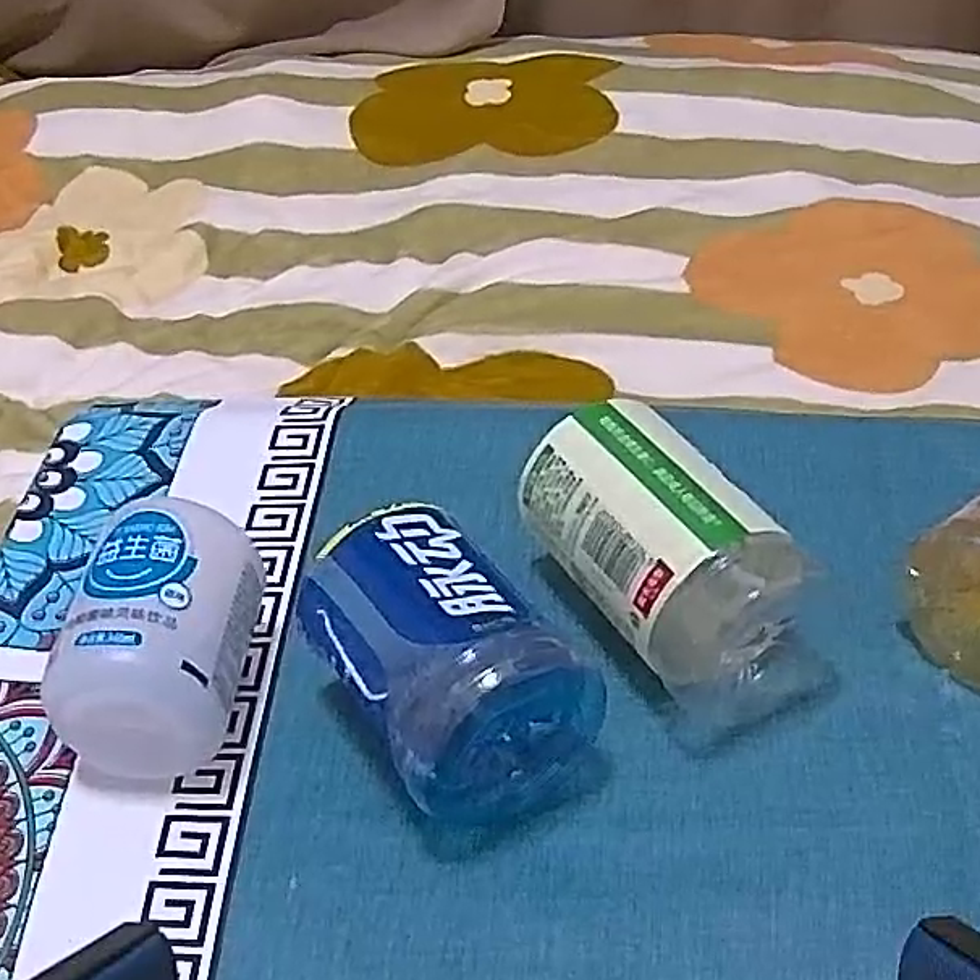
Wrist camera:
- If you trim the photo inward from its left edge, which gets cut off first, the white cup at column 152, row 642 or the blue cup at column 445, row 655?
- the white cup
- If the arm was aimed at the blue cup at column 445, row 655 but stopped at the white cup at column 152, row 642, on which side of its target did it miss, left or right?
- left
